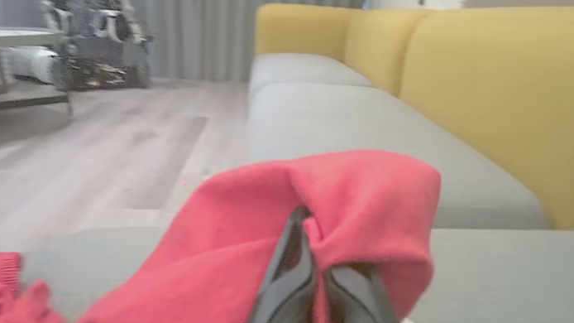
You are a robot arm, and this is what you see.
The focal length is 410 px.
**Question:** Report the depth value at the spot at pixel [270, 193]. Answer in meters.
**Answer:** 0.120 meters

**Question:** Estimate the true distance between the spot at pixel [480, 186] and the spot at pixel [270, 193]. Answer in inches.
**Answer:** 26.9 inches

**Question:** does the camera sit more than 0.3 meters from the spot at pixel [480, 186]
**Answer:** yep

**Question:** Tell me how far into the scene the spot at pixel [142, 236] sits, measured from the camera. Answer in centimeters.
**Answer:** 47.9 centimeters

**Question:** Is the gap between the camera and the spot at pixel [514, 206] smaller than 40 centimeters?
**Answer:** nope

